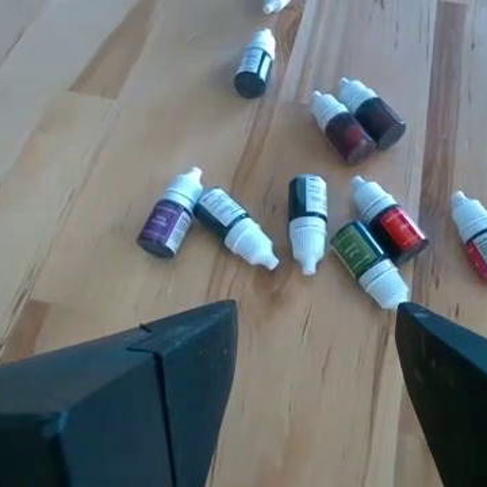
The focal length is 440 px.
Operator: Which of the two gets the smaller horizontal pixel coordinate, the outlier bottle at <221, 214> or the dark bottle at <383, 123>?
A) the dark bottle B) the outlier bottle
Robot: B)
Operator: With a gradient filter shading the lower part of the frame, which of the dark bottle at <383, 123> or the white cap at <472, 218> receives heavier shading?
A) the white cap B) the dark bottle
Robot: A)
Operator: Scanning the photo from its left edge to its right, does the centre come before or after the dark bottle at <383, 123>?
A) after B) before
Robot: B)
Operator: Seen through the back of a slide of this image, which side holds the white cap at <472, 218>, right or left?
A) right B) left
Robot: B)
